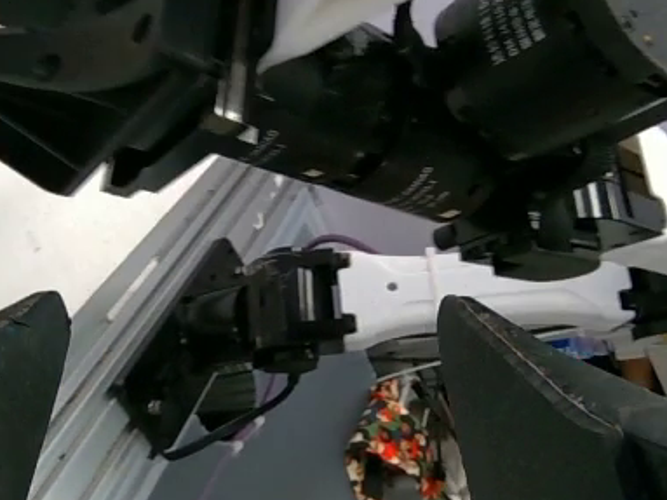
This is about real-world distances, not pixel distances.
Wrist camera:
Question: how far the point at (436, 9) from the point at (495, 340)
Answer: Looks like 59.9 centimetres.

Question: What depth would a depth sensor at the camera report for the point at (145, 54)?
Answer: Roughly 14.9 centimetres.

Question: Find the distance between the point at (98, 84) and the point at (60, 270).
Answer: Close to 33.6 centimetres.

